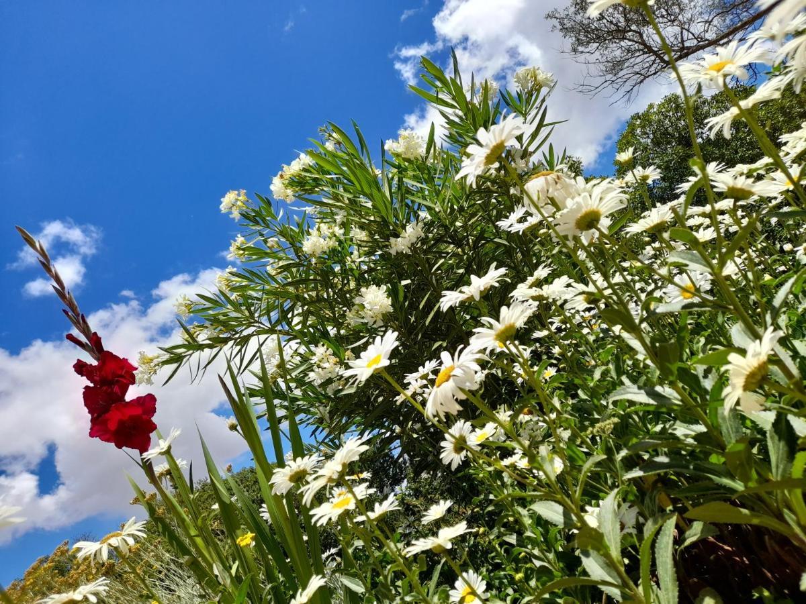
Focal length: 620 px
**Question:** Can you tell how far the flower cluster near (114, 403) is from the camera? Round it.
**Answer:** 0.90 m

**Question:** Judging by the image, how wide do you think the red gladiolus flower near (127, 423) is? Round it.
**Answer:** 0.10 m

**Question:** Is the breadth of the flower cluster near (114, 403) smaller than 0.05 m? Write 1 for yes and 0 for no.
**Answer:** 0

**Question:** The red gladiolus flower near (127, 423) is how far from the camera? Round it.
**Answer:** 0.88 m

